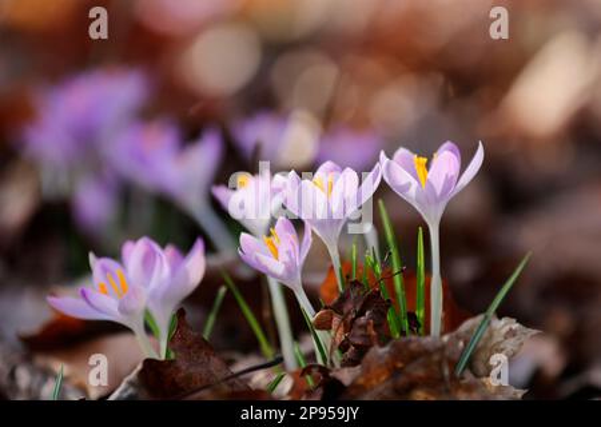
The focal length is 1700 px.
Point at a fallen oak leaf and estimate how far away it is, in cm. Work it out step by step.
Pixel: (430, 368)
Edges: (326, 390), (526, 336)
Apparent size = sqrt((526 - 326)^2 + (390 - 336)^2) = 207 px
Actual size: about 7.7 cm
Distance = focal length * actual size / apparent size = 1700 * 7.7 / 207 = 63.2 cm
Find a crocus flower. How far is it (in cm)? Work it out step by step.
Pixel: (258, 222)
Edges: (245, 174), (293, 368)
Apparent size = sqrt((293 - 245)^2 + (368 - 174)^2) = 200 px
Actual size: about 8.4 cm
Distance = focal length * actual size / apparent size = 1700 * 8.4 / 200 = 71.4 cm
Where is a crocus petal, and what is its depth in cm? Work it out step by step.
Pixel: (76, 308)
Edges: (47, 298), (110, 318)
Apparent size = sqrt((110 - 47)^2 + (318 - 298)^2) = 66 px
Actual size: about 2.6 cm
Distance = focal length * actual size / apparent size = 1700 * 2.6 / 66 = 67.0 cm
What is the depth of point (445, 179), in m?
0.64
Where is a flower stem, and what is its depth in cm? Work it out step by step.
Pixel: (436, 282)
Edges: (434, 223), (436, 335)
Apparent size = sqrt((436 - 434)^2 + (335 - 223)^2) = 112 px
Actual size: about 4.4 cm
Distance = focal length * actual size / apparent size = 1700 * 4.4 / 112 = 66.8 cm
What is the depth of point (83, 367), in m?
0.87
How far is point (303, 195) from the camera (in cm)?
64.3
